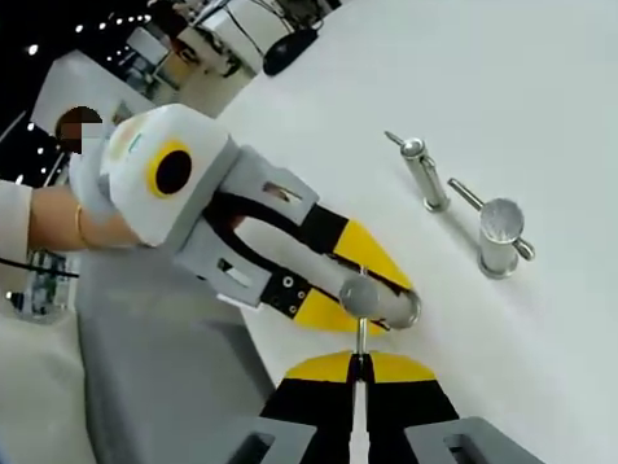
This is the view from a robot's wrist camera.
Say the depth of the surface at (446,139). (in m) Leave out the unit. 0.181
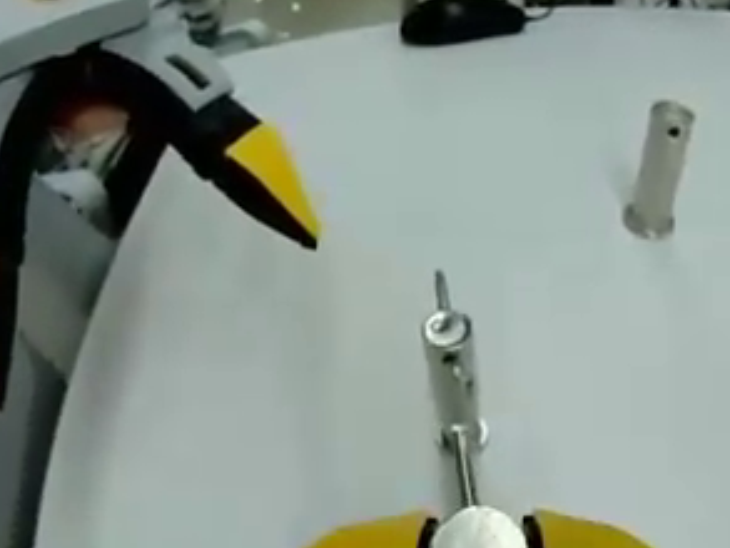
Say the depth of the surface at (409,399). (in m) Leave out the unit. 0.193
